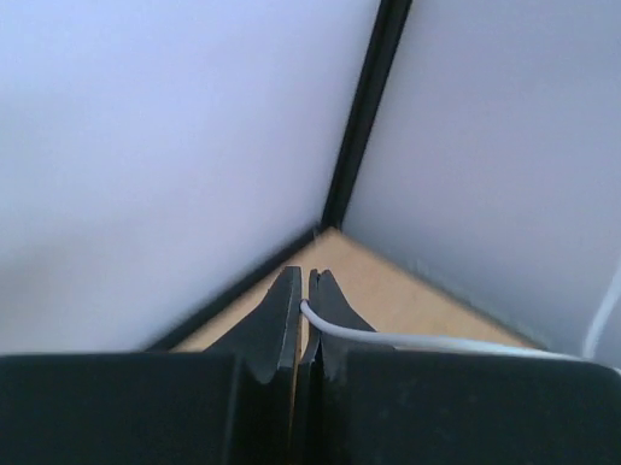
In terms of depth, which comes first from the camera: the spot at column 1, row 278 or the spot at column 341, row 317? -> The spot at column 341, row 317
In terms of depth, which comes first from the camera: the spot at column 83, row 295 or the spot at column 197, row 1? -> The spot at column 197, row 1
In terms of depth, which comes first from the camera: the spot at column 70, row 124 or the spot at column 198, row 34? -> The spot at column 70, row 124
Estimate the camera's range to the spot at column 106, row 124. In centimeters, please. -> 31.9 cm
What's the straight distance from the spot at column 197, row 1 over to the spot at column 1, row 278? In centimeters, please. -> 23.3 cm
Using depth, how far is the spot at column 83, row 295 from the spot at column 198, row 34? In centimeters, please. -> 22.8 cm
